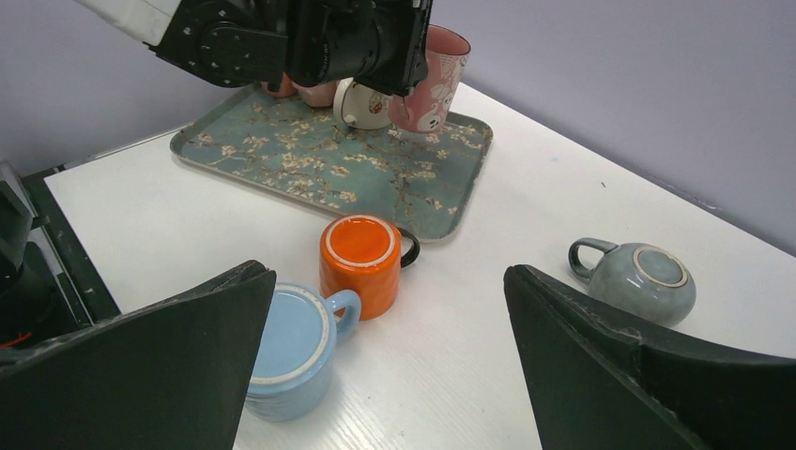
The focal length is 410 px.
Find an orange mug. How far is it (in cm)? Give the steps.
Pixel: (363, 262)
Endpoints: (320, 243), (398, 282)
Size in pixels = √((398 − 320)² + (282 − 243)²) = 87 px
Real size ≈ 9.0 cm
Distance = focal length × real size ÷ size in pixels = 410 × 9.0 ÷ 87 = 42.4 cm
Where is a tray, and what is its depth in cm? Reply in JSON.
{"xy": [388, 172], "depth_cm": 60.2}
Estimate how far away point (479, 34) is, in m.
0.768
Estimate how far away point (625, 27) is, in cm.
58.6
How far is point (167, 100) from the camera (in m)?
0.667
